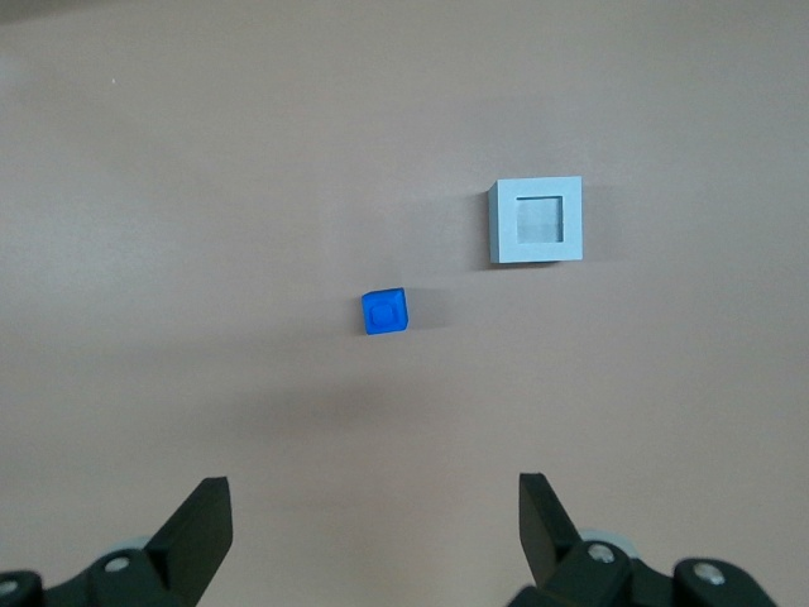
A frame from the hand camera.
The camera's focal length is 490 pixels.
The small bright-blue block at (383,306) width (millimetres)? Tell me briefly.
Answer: Something like 47mm.
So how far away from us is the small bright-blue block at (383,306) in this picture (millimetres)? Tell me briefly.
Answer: Approximately 546mm.
